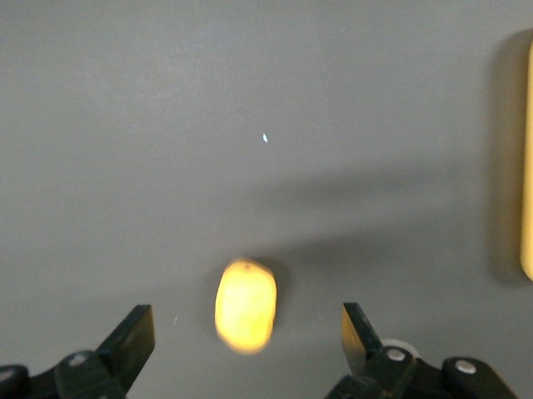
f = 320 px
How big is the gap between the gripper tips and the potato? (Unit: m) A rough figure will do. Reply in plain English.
The gap from the gripper tips to the potato is around 0.14 meters.

